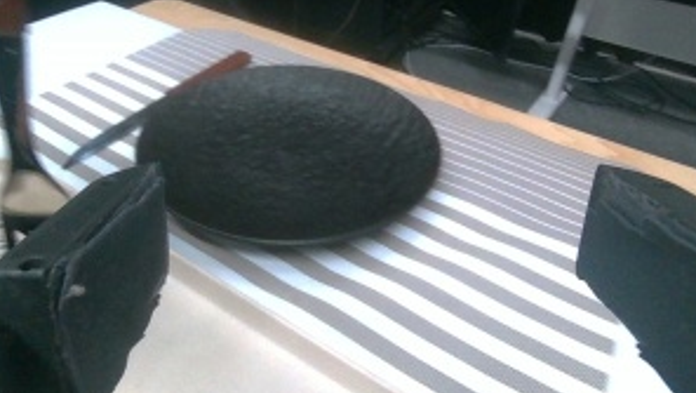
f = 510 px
What distance separates pixel x=365, y=194 from the camera? Reply in plain English. 330 mm or so.
What distance separates pixel x=612, y=377 from the camera? Reply in plain English. 260 mm or so.
What distance separates pixel x=259, y=335 from the camera? Reply in plain English. 258 mm or so.
What distance separates pixel x=116, y=349 from the camera? Reply in plain English. 74 mm or so.
